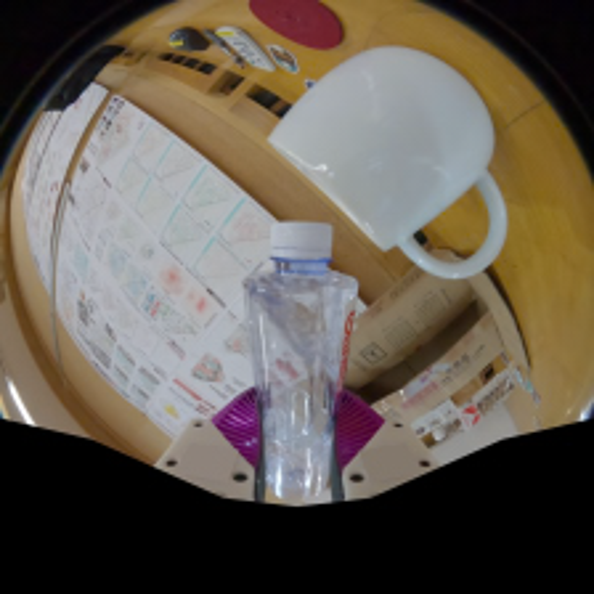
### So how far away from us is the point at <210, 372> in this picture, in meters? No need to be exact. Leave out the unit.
0.65

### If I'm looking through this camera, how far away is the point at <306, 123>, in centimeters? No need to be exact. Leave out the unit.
7

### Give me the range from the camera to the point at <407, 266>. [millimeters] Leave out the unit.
477

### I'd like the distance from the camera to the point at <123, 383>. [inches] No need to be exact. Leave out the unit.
32

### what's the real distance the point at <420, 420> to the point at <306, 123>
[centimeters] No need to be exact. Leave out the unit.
89

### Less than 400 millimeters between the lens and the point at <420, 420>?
No.

